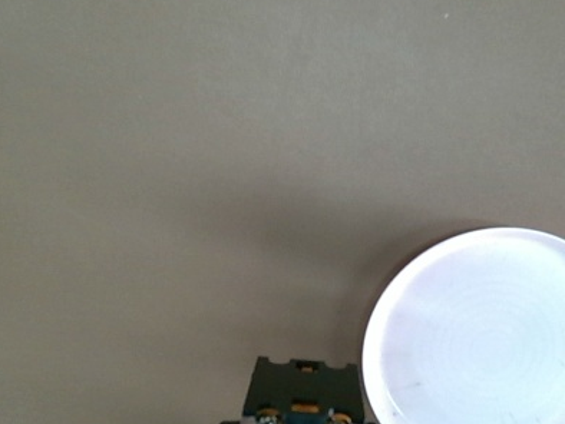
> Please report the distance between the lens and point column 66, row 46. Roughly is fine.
Roughly 39 cm.
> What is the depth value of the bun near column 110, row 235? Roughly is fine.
I can't spot any bun.
